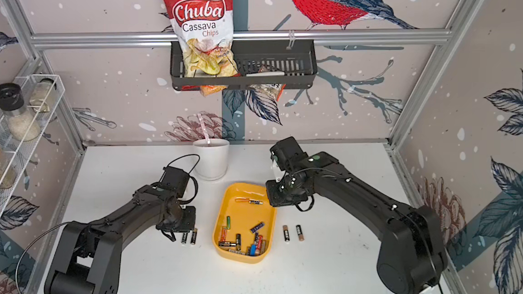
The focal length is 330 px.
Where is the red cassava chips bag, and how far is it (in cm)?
(206, 36), 86.0 cm
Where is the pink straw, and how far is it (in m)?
(205, 132), 1.100 m
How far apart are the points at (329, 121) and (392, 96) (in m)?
0.224
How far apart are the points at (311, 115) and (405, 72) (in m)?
0.327
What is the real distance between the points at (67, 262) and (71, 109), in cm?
81.1
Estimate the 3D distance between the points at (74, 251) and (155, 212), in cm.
18.7
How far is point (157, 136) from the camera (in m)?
1.267
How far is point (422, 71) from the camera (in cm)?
105.8
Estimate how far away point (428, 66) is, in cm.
103.1
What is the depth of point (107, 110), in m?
1.179
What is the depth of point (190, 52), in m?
0.898
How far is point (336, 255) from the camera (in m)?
0.949
